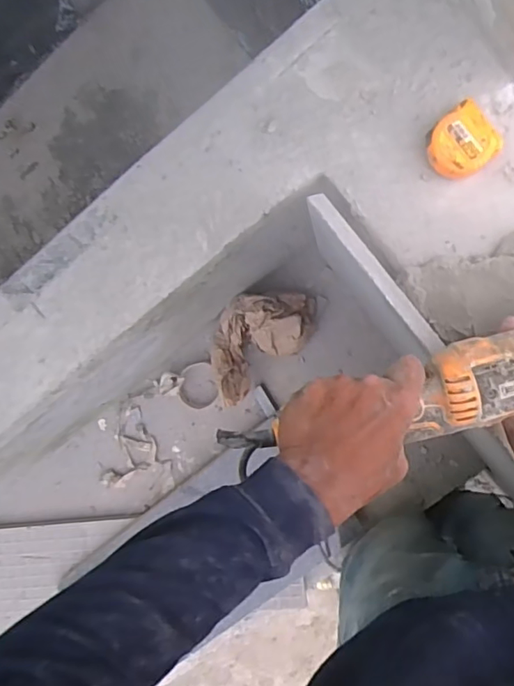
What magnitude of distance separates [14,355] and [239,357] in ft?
1.225

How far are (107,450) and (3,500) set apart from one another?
24.0cm

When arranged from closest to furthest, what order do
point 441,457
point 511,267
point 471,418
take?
point 471,418 < point 511,267 < point 441,457

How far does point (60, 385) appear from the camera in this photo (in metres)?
0.595

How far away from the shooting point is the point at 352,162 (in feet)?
1.730

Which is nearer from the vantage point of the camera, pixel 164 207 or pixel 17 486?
pixel 164 207

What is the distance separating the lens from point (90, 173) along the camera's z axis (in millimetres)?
1758

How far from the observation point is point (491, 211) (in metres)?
0.514

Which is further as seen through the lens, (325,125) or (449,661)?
(325,125)

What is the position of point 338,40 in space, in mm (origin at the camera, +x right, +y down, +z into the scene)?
(80, -299, 521)

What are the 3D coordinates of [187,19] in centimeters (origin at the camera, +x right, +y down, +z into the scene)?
(-21.6, -100.8, 164.4)

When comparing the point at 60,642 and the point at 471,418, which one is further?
the point at 471,418

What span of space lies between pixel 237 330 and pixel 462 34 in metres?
0.503

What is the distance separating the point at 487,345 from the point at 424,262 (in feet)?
0.462

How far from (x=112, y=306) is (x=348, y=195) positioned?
27.5 cm

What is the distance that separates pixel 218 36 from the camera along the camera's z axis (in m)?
1.620

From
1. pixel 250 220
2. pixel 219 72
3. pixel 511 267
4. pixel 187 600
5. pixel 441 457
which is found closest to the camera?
pixel 187 600

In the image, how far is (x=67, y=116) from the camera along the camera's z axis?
1.796 metres

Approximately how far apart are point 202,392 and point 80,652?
0.641 metres

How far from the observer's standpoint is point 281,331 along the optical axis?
0.794 meters

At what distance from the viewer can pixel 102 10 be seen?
1659mm

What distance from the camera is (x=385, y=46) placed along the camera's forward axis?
1.694 feet

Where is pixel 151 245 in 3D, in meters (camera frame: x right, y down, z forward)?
(-0.112, -0.103, 0.561)
